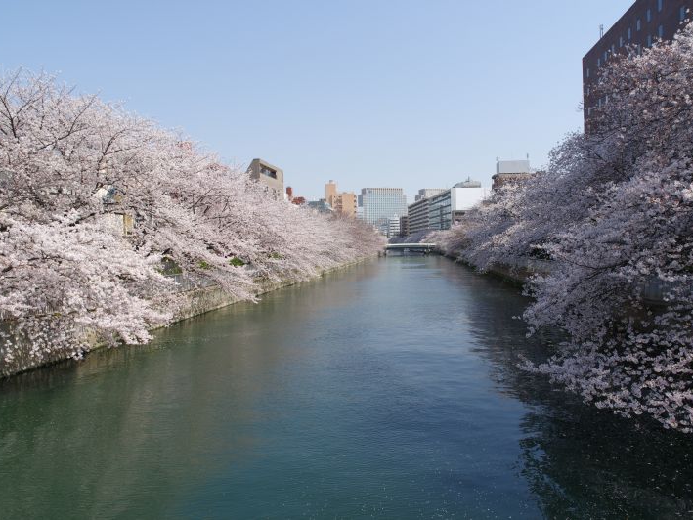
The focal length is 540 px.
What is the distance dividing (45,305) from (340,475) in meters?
8.77

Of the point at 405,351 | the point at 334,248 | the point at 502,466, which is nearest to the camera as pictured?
the point at 502,466

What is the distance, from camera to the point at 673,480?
8.88m

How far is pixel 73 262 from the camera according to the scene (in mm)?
12060

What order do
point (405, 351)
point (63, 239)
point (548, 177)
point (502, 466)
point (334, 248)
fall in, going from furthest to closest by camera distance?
1. point (334, 248)
2. point (548, 177)
3. point (405, 351)
4. point (63, 239)
5. point (502, 466)

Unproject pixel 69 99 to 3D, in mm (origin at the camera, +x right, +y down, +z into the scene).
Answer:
(-9100, -5289, 17914)

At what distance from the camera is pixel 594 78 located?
5879 centimetres

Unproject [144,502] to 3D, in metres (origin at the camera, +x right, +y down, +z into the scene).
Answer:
(-3.21, 3.85, 8.64)

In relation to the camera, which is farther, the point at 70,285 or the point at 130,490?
the point at 70,285

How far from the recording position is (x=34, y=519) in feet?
26.9

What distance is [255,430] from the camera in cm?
1167

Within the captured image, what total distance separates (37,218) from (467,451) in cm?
1334

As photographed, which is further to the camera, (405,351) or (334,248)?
(334,248)

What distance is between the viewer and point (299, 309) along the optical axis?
31.7 meters

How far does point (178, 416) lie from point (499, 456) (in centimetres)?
720

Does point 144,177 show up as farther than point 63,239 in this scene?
Yes

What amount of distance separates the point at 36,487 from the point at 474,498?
7.31 m

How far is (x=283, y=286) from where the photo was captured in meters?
45.3

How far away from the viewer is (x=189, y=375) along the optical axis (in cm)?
1621

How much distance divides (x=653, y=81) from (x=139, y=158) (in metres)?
15.9

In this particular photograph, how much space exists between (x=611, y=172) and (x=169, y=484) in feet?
48.0

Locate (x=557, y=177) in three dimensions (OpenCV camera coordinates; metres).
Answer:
(8.51, -3.33, 21.95)

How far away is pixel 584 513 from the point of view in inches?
318
